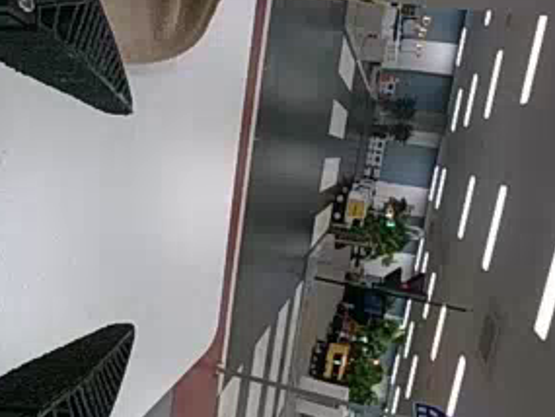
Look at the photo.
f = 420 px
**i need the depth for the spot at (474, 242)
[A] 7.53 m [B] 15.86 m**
A

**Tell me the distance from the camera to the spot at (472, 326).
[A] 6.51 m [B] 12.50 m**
A

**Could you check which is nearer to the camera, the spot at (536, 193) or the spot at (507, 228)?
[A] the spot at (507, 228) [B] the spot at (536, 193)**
B

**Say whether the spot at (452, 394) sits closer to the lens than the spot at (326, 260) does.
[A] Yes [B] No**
A

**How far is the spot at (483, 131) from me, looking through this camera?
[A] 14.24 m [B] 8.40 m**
B

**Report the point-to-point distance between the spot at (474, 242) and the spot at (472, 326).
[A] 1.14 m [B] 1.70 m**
B

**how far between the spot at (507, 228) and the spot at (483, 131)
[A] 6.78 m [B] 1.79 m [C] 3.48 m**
C

